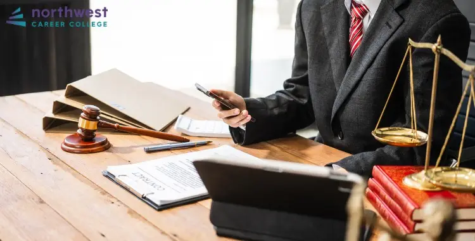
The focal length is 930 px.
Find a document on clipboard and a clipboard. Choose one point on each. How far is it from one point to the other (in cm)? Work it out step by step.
Document on clipboard: pixel (168, 177), depth ~ 166.0 cm
Clipboard: pixel (144, 193), depth ~ 158.6 cm
Difference in the image plane ~ 4.3 cm
Depth difference = 166.0 - 158.6 = 7.4 cm
Total distance = sqrt(difference in the image plane**2 + depth difference**2) = sqrt(4.3**2 + 7.4**2) = 8.6 cm
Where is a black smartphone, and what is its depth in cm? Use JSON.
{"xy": [219, 99], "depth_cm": 185.8}
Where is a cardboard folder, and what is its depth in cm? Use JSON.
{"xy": [127, 99], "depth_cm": 202.8}
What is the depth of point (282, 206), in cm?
142.8
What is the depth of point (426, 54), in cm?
174.0
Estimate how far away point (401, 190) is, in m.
1.437
